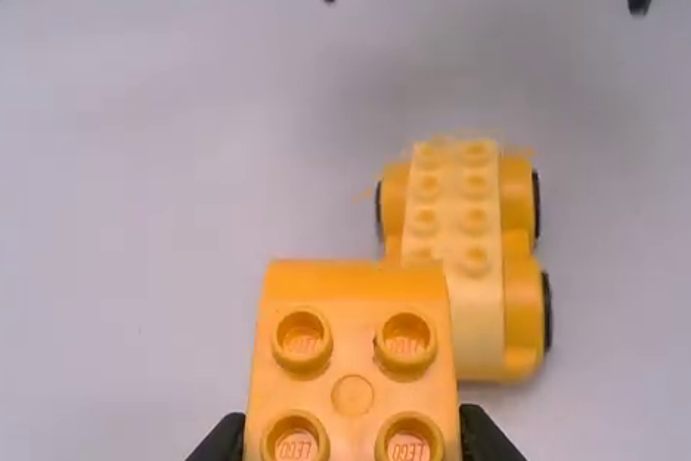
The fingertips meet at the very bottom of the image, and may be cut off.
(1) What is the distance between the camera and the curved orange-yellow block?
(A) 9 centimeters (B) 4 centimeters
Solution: A
